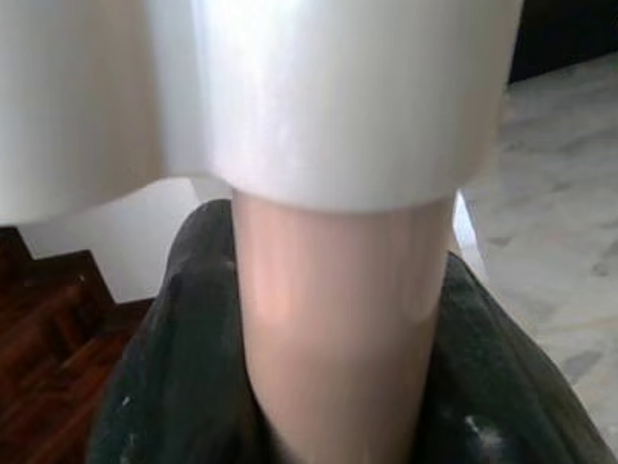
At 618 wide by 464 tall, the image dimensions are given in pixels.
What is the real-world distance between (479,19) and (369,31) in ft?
0.036

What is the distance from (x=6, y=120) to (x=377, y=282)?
0.135 feet

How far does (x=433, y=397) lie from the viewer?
0.063m

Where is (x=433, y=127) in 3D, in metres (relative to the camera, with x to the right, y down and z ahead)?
(0.012, -0.010, 0.064)

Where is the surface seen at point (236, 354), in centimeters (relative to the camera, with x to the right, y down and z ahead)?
(-0.7, 1.2, 6.0)

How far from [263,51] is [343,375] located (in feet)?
0.103

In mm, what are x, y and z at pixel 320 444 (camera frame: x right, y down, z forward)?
(1, 20, 59)

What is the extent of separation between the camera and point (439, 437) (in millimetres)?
61

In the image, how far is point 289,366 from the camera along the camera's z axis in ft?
0.185

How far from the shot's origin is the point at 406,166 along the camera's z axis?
0.212ft

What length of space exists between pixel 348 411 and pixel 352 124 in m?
0.027

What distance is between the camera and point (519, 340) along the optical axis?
71 millimetres

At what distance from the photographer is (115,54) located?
0.202 ft

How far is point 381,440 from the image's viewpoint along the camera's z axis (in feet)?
0.197

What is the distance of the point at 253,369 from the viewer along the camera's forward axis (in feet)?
0.193

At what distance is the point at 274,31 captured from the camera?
0.189ft
